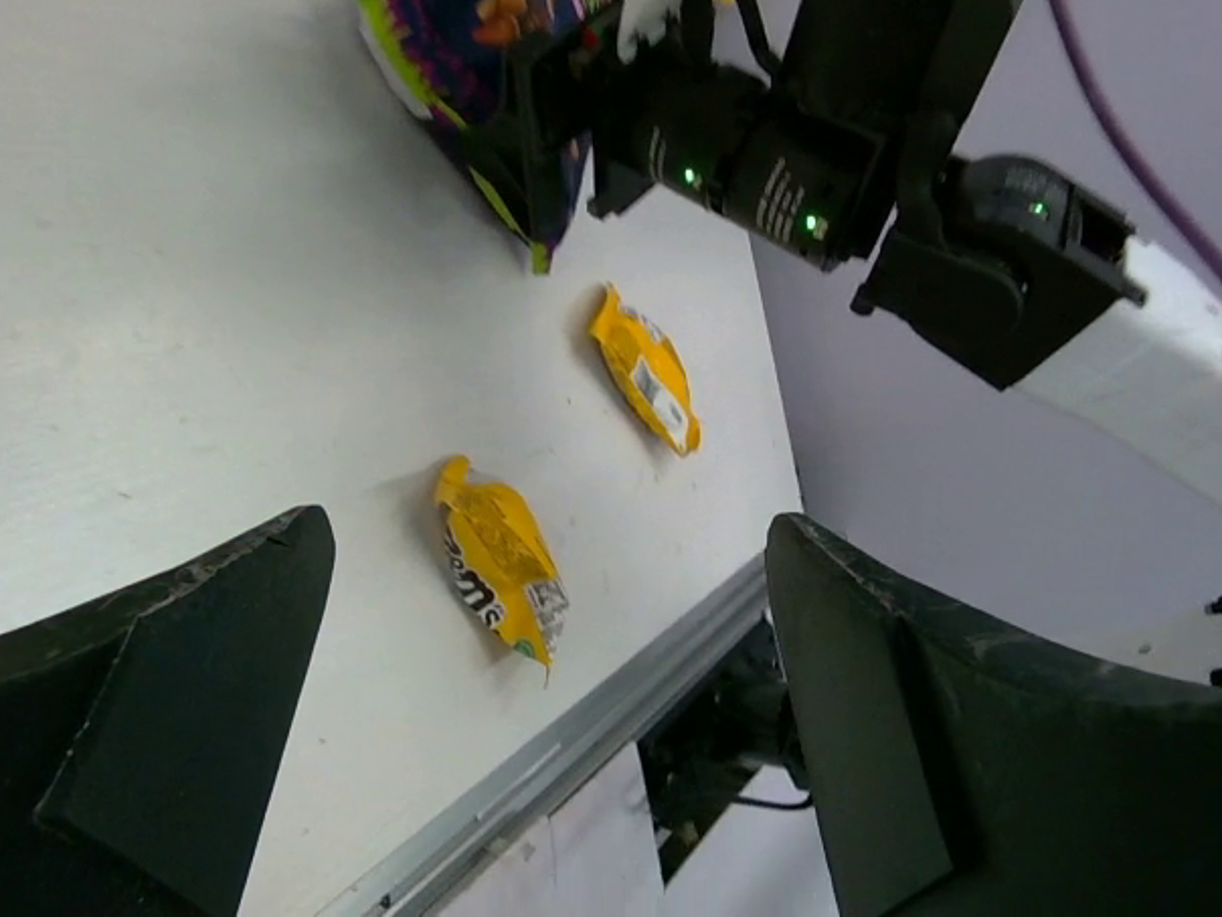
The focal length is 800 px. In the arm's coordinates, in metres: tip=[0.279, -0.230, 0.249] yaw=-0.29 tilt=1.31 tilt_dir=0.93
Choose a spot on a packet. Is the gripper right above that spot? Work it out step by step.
Packet: at (644, 365)
Spot straight below the gripper: (75, 577)
Offset right in the image ≈ 0.316 m
Offset up in the image ≈ 0.160 m
Image right, in the arm's axes = (cos(yaw), sin(yaw)) = (cos(-0.29), sin(-0.29)) = (0.958, -0.286)
Image up, in the arm's axes = (-sin(yaw), cos(yaw)) = (0.286, 0.958)
Move = offset right × image right + offset up × image up = 0.316 × (0.958, -0.286) + 0.160 × (0.286, 0.958) = (0.348, 0.063) m
Goal = tip + move = (0.279, -0.230) + (0.348, 0.063) = (0.627, -0.167) m
Length of the move = √(0.348² + 0.063²) = 0.354 m
Lined up (within 0.02 m)? 0.354 ≥ 0.02, so no
